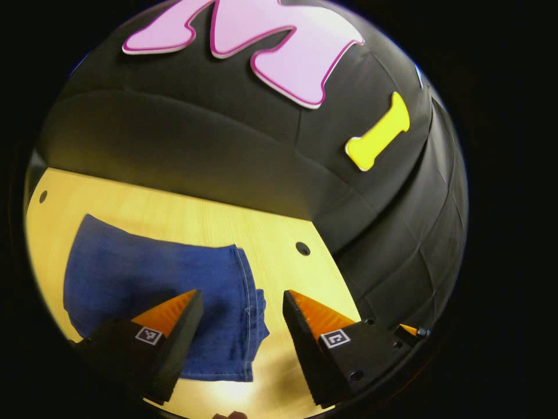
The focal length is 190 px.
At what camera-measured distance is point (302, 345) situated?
0.076 metres

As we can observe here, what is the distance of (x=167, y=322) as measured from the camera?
0.069 m

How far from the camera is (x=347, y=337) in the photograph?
0.063 meters

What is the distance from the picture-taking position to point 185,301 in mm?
101

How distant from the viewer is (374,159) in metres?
0.348

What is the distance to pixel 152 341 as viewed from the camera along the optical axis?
4.3cm

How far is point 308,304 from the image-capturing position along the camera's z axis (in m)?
0.110

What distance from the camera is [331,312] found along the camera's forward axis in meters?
0.098
